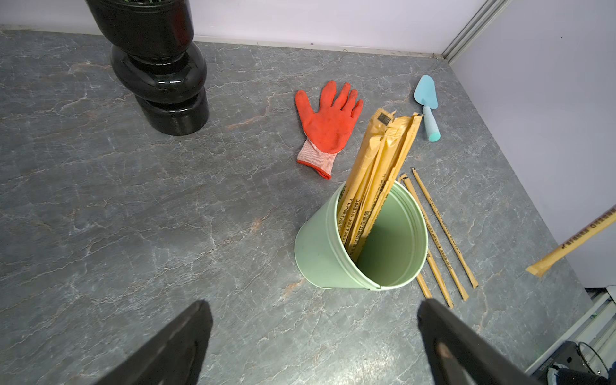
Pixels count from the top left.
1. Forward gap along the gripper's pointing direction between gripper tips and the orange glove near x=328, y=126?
14.6 inches
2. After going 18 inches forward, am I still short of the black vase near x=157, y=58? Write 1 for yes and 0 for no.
0
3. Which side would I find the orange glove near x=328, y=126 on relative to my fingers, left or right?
right
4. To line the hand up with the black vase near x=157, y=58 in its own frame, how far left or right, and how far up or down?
6.6 inches to the left / 4.0 inches up
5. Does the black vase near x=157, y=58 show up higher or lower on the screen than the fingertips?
higher
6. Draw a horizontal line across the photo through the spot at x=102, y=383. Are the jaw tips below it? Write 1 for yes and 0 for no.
0
